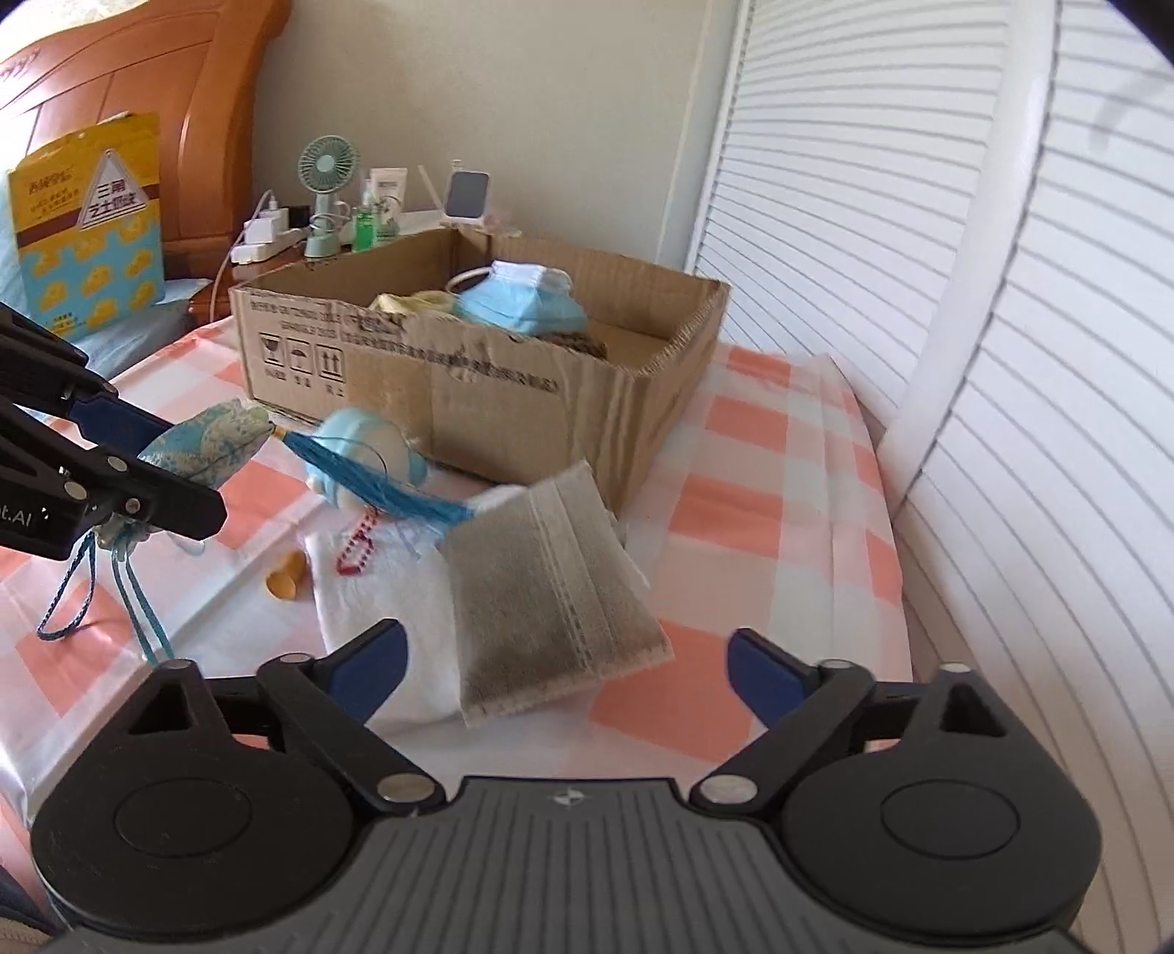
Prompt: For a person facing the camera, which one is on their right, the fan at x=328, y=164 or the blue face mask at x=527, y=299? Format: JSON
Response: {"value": "the fan"}

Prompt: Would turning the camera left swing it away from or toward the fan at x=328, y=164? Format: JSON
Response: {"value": "toward"}

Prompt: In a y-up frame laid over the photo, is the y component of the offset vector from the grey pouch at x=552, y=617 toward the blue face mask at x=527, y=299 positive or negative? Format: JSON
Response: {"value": "positive"}

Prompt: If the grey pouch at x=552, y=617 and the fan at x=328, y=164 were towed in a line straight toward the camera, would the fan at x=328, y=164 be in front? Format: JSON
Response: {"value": "no"}

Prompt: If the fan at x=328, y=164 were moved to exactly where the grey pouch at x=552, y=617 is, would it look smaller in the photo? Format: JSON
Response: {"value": "no"}

